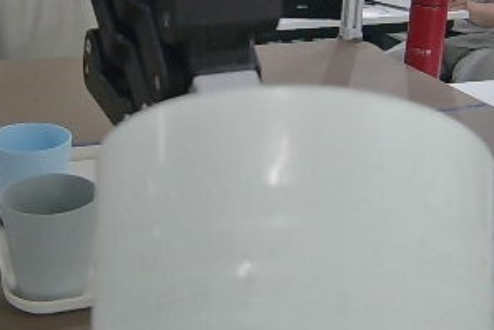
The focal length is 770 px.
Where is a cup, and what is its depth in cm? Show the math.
Pixel: (49, 265)
Opposite edges: (48, 174), (48, 300)
Apparent size = 300 − 174 = 126 px
Physical size ≈ 10.1 cm
Depth = focal length × physical size ÷ apparent size = 770 × 10.1 ÷ 126 = 61.7 cm
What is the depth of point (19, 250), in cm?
59.6
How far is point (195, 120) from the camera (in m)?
0.148
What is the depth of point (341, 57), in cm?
135.0
